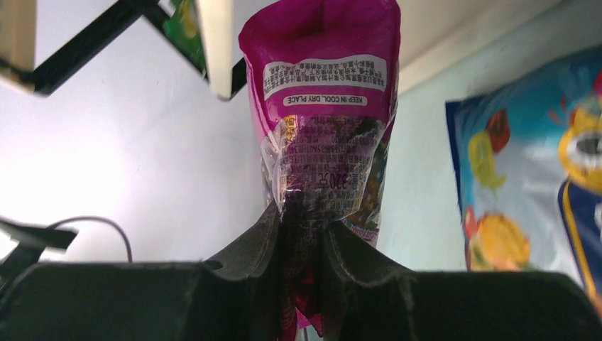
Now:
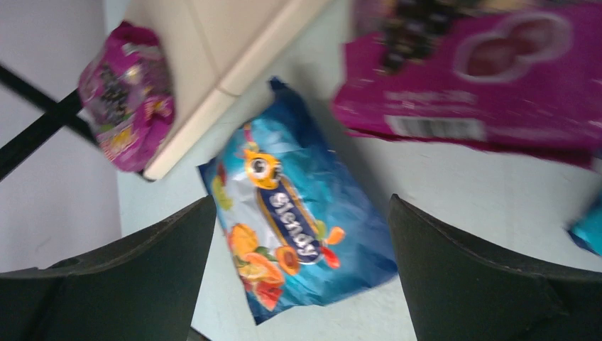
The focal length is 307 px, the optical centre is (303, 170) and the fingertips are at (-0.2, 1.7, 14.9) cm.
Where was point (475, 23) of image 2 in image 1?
out of view
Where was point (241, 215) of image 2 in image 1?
[514, 207]
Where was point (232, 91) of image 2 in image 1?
out of view
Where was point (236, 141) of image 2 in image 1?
[562, 90]
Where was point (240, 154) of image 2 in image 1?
[559, 115]
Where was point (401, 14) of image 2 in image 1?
out of view
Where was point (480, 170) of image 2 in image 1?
out of view
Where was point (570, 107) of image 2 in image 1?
out of view
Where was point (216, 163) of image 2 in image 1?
[486, 109]
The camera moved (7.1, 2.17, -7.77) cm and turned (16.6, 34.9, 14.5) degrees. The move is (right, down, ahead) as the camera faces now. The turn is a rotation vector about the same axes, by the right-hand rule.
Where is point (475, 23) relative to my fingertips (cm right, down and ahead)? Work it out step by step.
In image 1: out of view, so can't triangulate
Depth ~ 13.7 cm
Right of the camera = (x - centre x) * depth / focal length = (475 - 303) * 13.7 / 307 = 7.7 cm
Down from the camera = (y - centre y) * depth / focal length = (23 - 170) * 13.7 / 307 = -6.6 cm
Offset = (right, down, depth) - fingertips = (7.7, -6.6, 13.7) - (-0.2, 1.7, 14.9) = (7.9, -8.3, -1.2) cm
Between the fingers? no
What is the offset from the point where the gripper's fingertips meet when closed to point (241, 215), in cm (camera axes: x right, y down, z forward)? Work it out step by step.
In image 1: (514, 207)
Lens distortion: small
Without the rotation = (514, 207) rotated by (-16.6, -34.9, -14.5) degrees = (319, 262)
Disparity in x = 319 - 241 = 78 px
Pixels from centre = 319 - 303 = 16 px
Depth = (focal length * move right - pixels from centre * move ahead) / disparity = (307 * 7.1 - 16 * (-7.77)) / 78 = (2179.7 - (-124.32)) / 78 = 2304.02 / 78 = 29.5 cm
Right of the camera = (x - centre x) * depth / focal length = (241 - 303) * 29.5 / 307 = -6.0 cm
Down from the camera = (y - centre y) * depth / focal length = (215 - 170) * 29.5 / 307 = 4.3 cm
Offset = (right, down, depth) - fingertips = (-6.0, 4.3, 29.5) - (-0.2, 1.7, 14.9) = (-5.8, 2.6, 14.6) cm
Between the fingers? no
